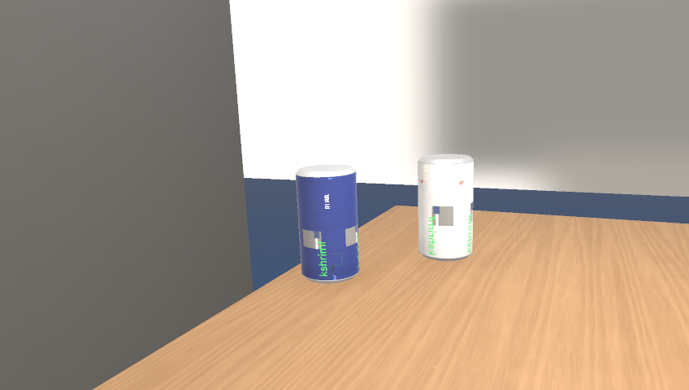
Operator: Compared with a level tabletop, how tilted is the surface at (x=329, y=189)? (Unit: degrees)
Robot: 90 deg
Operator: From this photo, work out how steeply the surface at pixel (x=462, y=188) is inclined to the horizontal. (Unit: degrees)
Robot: 90 deg
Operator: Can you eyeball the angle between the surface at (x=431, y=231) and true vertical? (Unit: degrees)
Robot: 0 deg
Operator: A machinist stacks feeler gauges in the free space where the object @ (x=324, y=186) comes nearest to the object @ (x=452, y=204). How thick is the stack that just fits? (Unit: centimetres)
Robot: 8.7 cm
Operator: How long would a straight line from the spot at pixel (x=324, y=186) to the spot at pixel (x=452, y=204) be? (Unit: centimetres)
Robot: 15.9 cm
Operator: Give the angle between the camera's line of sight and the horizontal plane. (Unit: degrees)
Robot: 11 deg
